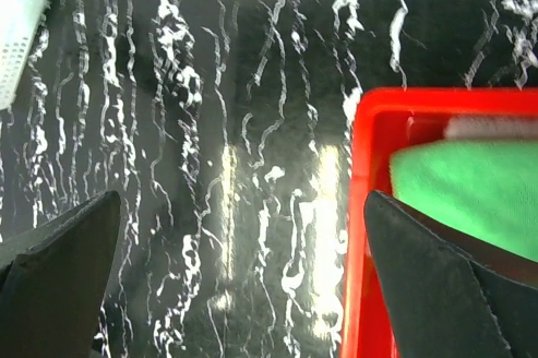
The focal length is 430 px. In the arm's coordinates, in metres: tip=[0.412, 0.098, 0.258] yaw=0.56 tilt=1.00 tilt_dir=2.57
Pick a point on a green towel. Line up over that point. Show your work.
Green towel: at (515, 194)
Spot straight below the gripper: (386, 170)
Gap right in the image ≈ 0.078 m
Gap up in the image ≈ -0.015 m
Image right, in the arm's axes = (cos(yaw), sin(yaw)) = (cos(0.56), sin(0.56)) = (0.847, 0.531)
Image up, in the arm's axes = (-sin(yaw), cos(yaw)) = (-0.531, 0.847)
Move = gap right × image right + gap up × image up = 0.078 × (0.847, 0.531) + (-0.015) × (-0.531, 0.847) = (0.074, 0.029) m
New position = tip + move = (0.412, 0.098) + (0.074, 0.029) = (0.486, 0.127) m
Length of the move = √(0.074² + 0.029²) = 0.079 m
Lined up already (within 0.02 m)? 0.079 ≥ 0.02, so no
